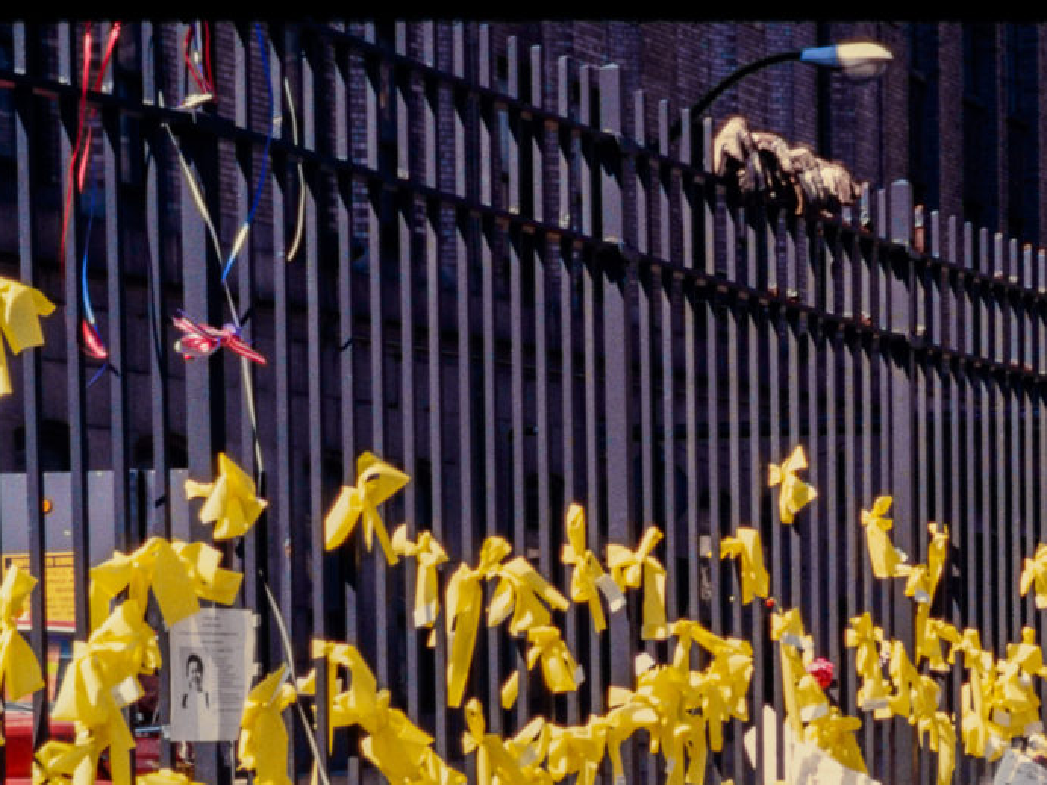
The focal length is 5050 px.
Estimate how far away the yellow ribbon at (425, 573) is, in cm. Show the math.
Opposite edges: (403, 524), (430, 629)
Real span ≈ 20.8 cm
Apparent span = √((430 − 403)² + (629 − 524)²) = 108 px
Depth = focal length × real span ÷ apparent span = 5050 × 20.8 ÷ 108 = 972.6 cm
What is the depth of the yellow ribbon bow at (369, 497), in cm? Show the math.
Opposite edges: (359, 454), (341, 545)
Real span ≈ 16.9 cm
Apparent span = √((359 − 341)² + (545 − 454)²) = 93 px
Depth = focal length × real span ÷ apparent span = 5050 × 16.9 ÷ 93 = 917.7 cm
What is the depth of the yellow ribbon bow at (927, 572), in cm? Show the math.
Opposite edges: (938, 523), (911, 598)
Real span ≈ 21.1 cm
Apparent span = √((938 − 911)² + (598 − 523)²) = 80 px
Depth = focal length × real span ÷ apparent span = 5050 × 21.1 ÷ 80 = 1331.9 cm
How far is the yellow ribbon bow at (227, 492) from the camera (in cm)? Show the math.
Opposite edges: (216, 455), (259, 517)
Real span ≈ 12.6 cm
Apparent span = √((259 − 216)² + (517 − 455)²) = 75 px
Depth = focal length × real span ÷ apparent span = 5050 × 12.6 ÷ 75 = 848.4 cm
